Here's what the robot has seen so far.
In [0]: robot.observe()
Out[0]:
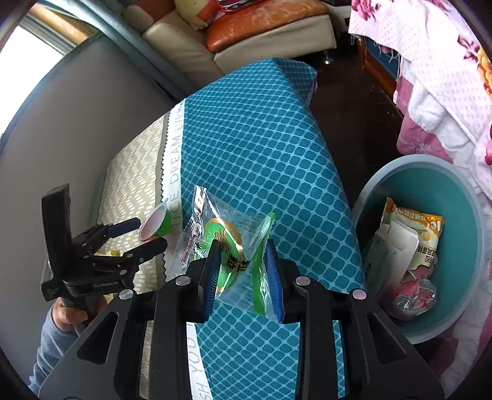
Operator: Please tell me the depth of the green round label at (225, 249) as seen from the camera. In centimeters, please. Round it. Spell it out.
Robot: Thirteen centimetres.
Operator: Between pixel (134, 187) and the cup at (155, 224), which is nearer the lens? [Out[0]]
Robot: The cup at (155, 224).
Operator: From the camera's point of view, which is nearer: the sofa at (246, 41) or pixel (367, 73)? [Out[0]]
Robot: Pixel (367, 73).
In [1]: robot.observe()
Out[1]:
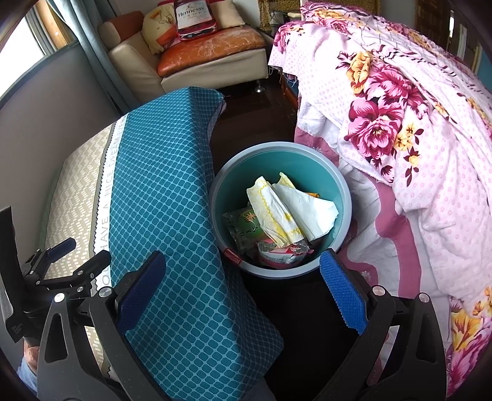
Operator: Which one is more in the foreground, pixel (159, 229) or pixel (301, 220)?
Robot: Pixel (159, 229).
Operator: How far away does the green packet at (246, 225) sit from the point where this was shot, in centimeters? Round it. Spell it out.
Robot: Thirty-three centimetres.
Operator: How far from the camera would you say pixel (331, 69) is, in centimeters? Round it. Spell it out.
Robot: Thirty centimetres.
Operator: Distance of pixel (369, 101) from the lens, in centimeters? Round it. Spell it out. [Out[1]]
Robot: Twenty-three centimetres.
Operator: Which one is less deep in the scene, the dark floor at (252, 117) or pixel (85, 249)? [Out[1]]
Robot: Pixel (85, 249).
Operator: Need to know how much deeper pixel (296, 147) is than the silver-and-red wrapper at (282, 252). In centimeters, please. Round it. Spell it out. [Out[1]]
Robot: Five centimetres.
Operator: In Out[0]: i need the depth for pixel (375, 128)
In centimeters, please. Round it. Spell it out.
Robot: Sixty-four centimetres.
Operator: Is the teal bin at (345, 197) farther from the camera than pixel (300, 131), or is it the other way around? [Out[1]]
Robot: Pixel (300, 131).
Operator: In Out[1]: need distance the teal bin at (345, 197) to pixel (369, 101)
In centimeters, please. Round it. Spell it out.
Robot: Seventeen centimetres.
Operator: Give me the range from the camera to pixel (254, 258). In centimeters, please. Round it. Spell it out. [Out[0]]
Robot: Twelve centimetres.
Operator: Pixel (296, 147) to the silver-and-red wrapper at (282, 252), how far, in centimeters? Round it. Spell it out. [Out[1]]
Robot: Nineteen centimetres.
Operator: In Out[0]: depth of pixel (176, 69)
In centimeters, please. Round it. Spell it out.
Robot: Seventy-seven centimetres.
